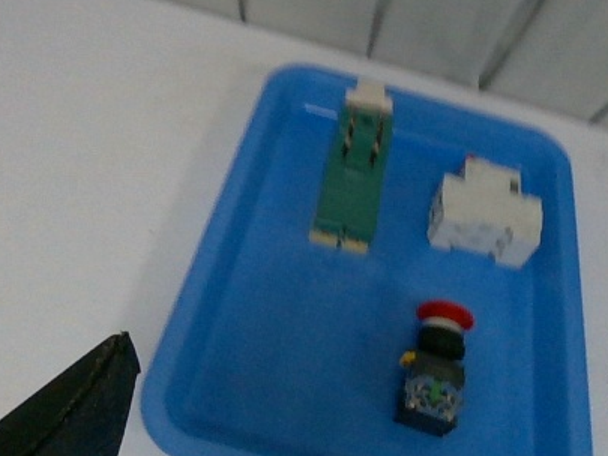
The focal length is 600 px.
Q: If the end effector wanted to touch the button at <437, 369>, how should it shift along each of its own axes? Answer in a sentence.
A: Measured from the fingertips in the gripper frame, the button at <437, 369> lies 6.4 centimetres to the right, 18.8 centimetres down and 18.4 centimetres forward.
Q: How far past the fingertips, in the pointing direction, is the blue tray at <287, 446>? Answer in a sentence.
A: The blue tray at <287, 446> lies ahead of the gripper tips, along the gripper axis, by 15.6 centimetres.
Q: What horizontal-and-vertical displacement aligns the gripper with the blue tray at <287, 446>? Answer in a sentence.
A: The alignment correction needed for the blue tray at <287, 446> in the gripper frame is 2.5 centimetres to the left and 22.1 centimetres down.
